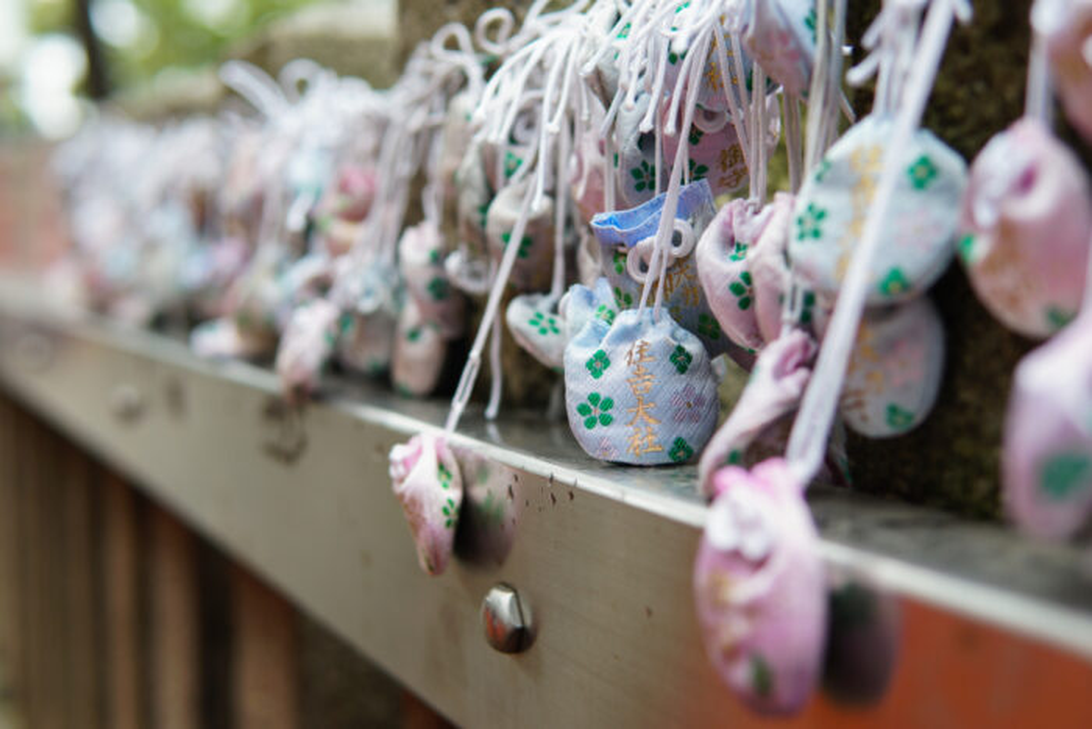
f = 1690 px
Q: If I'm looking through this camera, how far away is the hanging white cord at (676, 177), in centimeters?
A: about 41.3 cm
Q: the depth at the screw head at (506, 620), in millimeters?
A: about 442 mm
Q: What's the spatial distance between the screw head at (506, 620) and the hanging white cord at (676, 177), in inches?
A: about 4.9 in
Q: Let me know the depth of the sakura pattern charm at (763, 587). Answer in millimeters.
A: about 329 mm
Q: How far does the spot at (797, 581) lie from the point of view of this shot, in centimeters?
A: about 32.9 cm
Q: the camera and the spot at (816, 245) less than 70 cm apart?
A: yep
